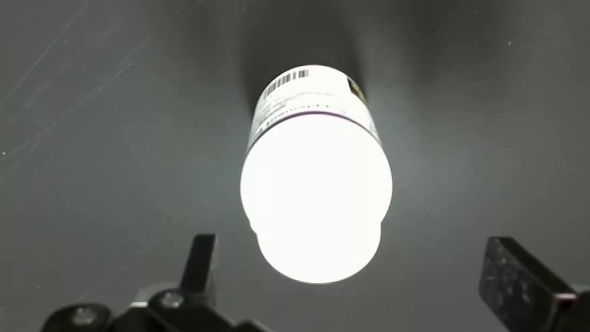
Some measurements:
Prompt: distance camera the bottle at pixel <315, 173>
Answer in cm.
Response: That's 16.3 cm.

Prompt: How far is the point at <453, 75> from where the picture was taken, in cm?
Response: Looks like 23.6 cm.

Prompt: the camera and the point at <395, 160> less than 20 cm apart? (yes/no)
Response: No.

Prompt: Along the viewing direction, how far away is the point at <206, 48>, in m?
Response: That's 0.229 m.

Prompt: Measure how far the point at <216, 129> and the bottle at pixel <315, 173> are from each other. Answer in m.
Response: Approximately 0.098 m.

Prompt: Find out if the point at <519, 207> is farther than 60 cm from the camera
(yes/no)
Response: No.

